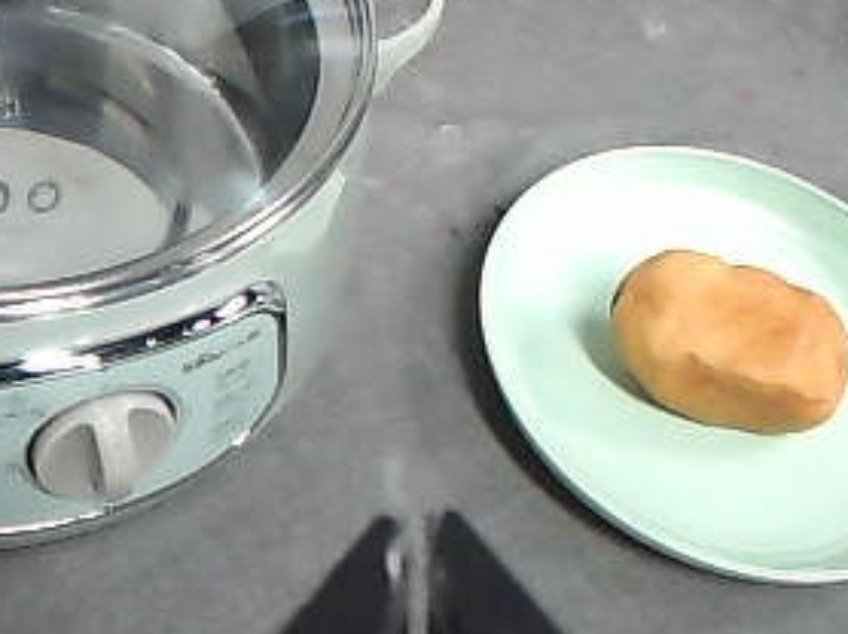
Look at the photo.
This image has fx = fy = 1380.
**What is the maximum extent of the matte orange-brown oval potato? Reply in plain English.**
The length of the matte orange-brown oval potato is about 0.087 m.

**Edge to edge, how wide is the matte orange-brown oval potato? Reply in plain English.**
The width of the matte orange-brown oval potato is 0.059 m.

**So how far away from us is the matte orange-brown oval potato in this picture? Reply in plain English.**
The z-distance from the camera to the matte orange-brown oval potato is 0.504 m.

